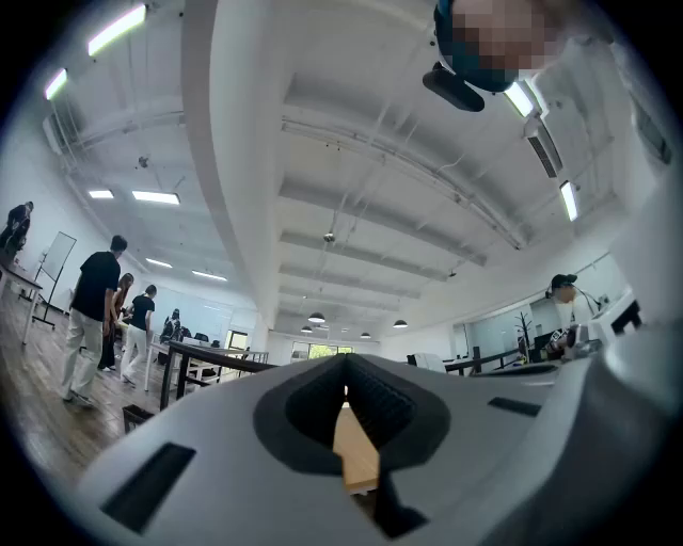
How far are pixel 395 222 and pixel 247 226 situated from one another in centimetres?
258.3

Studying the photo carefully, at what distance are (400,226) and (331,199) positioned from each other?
144.8cm

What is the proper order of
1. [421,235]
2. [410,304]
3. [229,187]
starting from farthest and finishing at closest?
[410,304] > [421,235] > [229,187]

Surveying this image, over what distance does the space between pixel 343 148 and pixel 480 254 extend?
171.44 inches

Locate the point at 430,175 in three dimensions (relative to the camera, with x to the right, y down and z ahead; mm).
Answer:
(1203, -1321, 1823)

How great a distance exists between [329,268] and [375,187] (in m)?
2.832

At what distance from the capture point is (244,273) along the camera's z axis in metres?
2.164

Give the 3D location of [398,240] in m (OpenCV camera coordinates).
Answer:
(1.312, -0.748, 3.551)

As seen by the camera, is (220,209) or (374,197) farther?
(374,197)

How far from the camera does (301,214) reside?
3089 millimetres

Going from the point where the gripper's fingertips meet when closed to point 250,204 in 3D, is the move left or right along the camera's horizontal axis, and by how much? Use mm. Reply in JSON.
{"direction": "left", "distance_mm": 1041}

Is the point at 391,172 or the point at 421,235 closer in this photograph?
the point at 391,172

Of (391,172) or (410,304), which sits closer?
(391,172)

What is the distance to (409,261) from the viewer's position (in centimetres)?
427.2

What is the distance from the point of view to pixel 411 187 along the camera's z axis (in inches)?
92.20

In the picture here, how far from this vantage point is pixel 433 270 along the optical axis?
14.868 ft

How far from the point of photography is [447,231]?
310.9 cm

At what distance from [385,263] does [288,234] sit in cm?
257.2

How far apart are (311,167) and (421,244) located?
2.883 metres

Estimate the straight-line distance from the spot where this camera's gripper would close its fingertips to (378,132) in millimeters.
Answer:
2293

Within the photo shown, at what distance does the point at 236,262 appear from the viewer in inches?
75.41

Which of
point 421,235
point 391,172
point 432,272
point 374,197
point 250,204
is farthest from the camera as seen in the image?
point 432,272

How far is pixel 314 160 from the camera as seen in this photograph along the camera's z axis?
2089 mm

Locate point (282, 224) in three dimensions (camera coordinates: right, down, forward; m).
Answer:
(-1.303, -1.071, 3.355)

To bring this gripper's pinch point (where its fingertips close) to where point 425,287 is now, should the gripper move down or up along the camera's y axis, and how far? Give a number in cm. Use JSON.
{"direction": "down", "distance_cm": 48.3}

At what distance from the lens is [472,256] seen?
3537 millimetres

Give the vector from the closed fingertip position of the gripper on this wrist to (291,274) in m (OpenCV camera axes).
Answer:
(-1.521, -0.002, 4.686)
